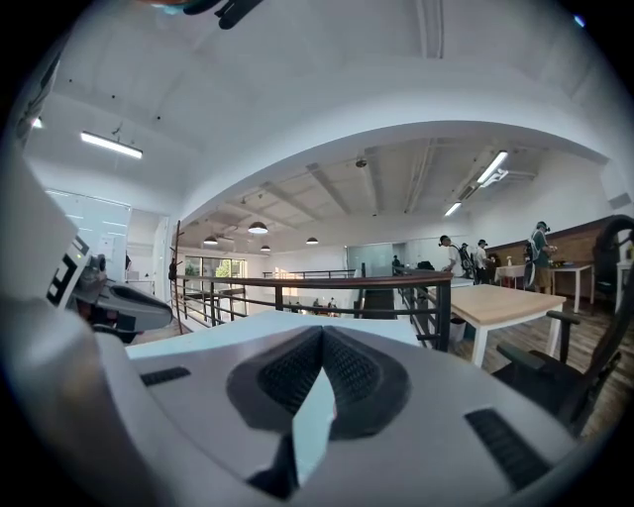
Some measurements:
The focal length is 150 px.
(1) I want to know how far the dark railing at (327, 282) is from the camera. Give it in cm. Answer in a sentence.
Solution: The estimated depth of the dark railing at (327, 282) from the camera is 107 centimeters.
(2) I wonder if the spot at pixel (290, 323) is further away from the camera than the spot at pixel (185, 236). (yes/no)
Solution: no
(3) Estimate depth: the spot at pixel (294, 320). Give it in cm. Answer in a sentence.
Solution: The depth at the spot at pixel (294, 320) is 87 centimeters.
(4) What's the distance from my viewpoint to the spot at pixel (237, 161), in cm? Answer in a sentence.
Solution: Measured from the camera, the spot at pixel (237, 161) is 170 centimeters away.
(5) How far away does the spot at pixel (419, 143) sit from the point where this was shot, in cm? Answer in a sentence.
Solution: Seen from the camera, the spot at pixel (419, 143) lies at a depth of 236 centimeters.
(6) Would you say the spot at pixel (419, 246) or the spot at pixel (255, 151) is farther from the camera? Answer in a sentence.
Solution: Between the spot at pixel (419, 246) and the spot at pixel (255, 151), the more distant from the lens is the spot at pixel (419, 246).
